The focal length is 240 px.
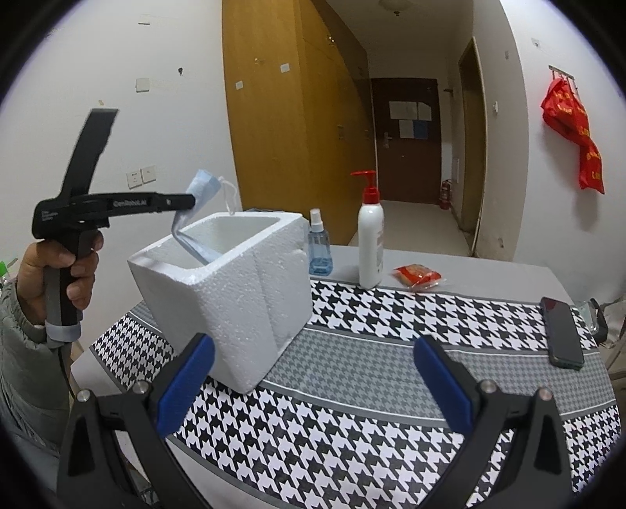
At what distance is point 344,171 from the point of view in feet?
6.751

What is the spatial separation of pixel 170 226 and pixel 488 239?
2191 millimetres

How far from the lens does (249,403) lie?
0.241m

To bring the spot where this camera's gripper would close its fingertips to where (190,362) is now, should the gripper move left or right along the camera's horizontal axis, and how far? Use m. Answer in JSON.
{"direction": "left", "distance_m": 0.051}

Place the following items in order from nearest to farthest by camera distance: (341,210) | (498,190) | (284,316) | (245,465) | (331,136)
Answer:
(245,465) < (284,316) < (498,190) < (331,136) < (341,210)

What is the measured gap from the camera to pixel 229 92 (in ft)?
4.235

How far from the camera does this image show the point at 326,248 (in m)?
0.465

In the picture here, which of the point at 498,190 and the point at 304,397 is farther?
the point at 498,190

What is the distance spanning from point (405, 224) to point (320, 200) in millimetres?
1594

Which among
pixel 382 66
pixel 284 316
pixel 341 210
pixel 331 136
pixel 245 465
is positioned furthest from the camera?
pixel 382 66

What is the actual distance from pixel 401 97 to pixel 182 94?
3192 millimetres

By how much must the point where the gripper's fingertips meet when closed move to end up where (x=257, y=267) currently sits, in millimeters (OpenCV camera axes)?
(-56, -36, 101)

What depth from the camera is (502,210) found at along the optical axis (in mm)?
1196

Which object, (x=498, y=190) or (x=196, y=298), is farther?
(x=498, y=190)

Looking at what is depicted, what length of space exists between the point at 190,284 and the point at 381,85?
4.029 meters

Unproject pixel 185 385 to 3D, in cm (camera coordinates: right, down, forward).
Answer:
(-5.0, 4.6, 7.5)

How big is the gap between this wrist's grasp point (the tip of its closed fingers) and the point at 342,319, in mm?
236

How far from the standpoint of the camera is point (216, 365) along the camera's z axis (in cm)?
22.8

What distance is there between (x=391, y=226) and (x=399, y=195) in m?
1.231

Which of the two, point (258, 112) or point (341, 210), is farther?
point (341, 210)

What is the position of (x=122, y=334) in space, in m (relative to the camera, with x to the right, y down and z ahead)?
(-0.380, 0.135, 0.349)

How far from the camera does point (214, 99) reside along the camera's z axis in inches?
48.37

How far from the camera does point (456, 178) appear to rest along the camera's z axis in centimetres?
270.2

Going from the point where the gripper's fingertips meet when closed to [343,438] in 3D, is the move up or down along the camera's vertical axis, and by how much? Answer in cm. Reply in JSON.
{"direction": "down", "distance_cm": 13.6}

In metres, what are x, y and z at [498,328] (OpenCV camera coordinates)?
(0.286, 0.096, 0.280)

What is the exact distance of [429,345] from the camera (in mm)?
92

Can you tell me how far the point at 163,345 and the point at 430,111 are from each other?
3993 mm
